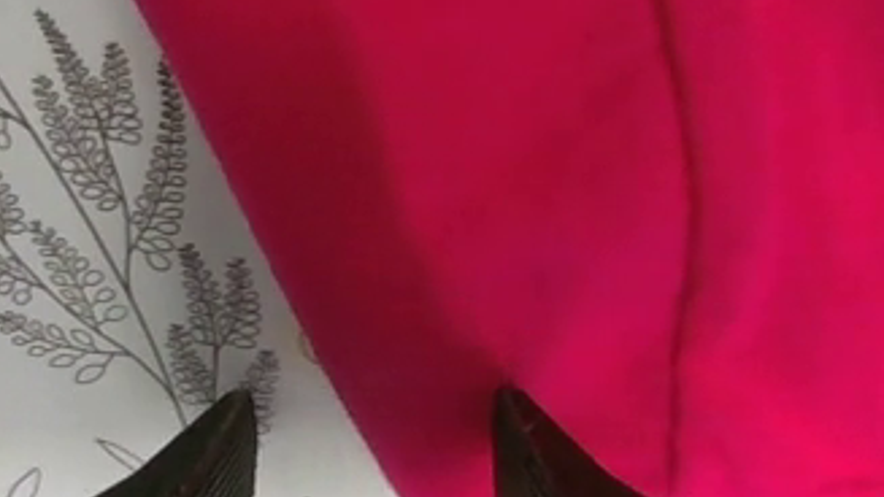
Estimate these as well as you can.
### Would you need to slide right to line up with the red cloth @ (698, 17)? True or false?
True

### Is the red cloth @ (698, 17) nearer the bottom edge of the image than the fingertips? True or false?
False.

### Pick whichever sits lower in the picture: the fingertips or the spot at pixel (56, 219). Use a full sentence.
The fingertips are lower in the picture.

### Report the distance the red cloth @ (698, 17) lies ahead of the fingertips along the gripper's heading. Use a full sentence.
To be level with the red cloth @ (698, 17), the gripper must still advance 0.014 meters.

